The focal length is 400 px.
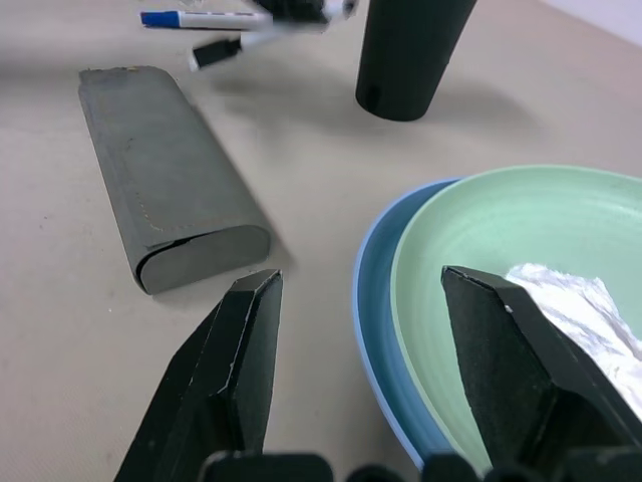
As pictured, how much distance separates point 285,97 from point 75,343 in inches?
8.80

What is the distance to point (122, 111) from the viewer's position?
0.746ft

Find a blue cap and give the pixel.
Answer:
[161,19]

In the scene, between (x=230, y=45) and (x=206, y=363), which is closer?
(x=206, y=363)

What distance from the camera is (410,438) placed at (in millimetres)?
118

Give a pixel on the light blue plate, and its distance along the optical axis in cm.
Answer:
(373, 302), 15.1 cm

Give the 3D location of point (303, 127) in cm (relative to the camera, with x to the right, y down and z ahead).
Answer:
(-0.8, -8.1, 28.2)

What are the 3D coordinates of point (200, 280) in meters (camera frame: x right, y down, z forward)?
(-0.053, 0.018, 0.184)

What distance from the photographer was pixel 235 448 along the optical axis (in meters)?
0.066

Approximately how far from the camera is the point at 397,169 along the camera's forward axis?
0.870 ft

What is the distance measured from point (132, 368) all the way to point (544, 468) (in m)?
0.140

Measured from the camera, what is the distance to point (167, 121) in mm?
228

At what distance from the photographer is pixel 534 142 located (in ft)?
1.021

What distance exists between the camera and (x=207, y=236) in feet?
0.550

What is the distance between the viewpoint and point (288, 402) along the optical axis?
0.495 feet

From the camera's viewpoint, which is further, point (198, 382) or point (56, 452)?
point (56, 452)

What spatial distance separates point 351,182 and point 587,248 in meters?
0.132

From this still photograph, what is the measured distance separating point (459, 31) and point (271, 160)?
0.145m

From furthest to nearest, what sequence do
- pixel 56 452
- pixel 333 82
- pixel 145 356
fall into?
pixel 333 82
pixel 145 356
pixel 56 452
